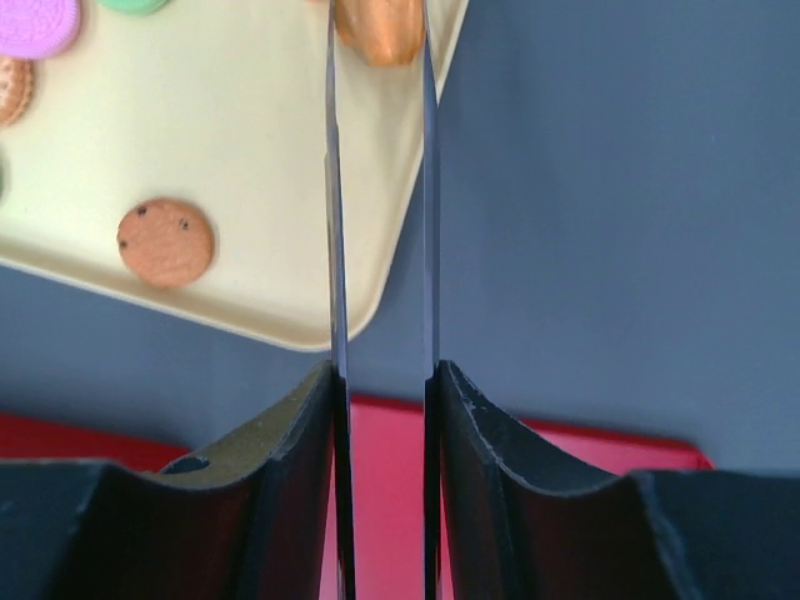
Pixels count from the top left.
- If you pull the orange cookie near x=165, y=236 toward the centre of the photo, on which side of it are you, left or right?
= right
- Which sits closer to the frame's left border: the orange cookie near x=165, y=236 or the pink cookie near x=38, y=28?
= the pink cookie
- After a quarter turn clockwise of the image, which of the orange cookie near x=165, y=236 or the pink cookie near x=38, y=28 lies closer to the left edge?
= the orange cookie
